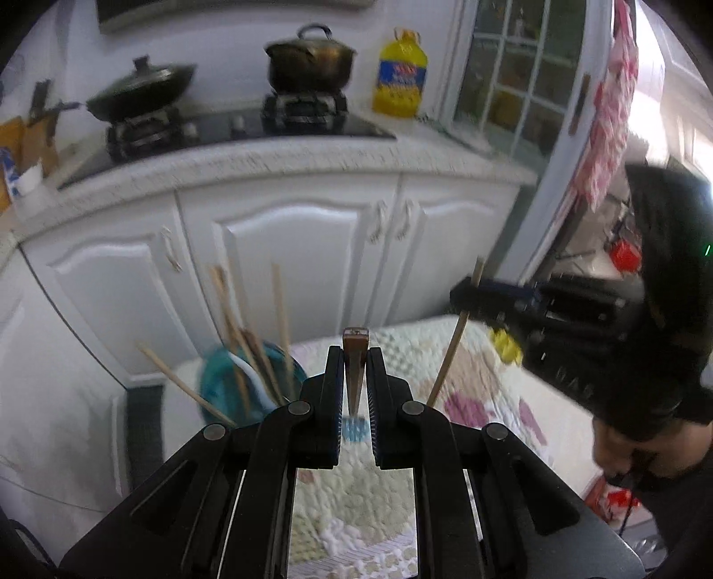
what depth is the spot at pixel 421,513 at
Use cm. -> The depth is 4.7 cm.
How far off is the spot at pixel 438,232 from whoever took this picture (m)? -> Somewhere near 0.708 m.
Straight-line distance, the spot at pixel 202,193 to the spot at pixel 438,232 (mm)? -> My estimate is 579 mm.
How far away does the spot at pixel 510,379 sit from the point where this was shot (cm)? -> Its depth is about 43.7 cm.
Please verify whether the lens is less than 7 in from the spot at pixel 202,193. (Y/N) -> N
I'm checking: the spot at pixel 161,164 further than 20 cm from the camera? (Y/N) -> Y
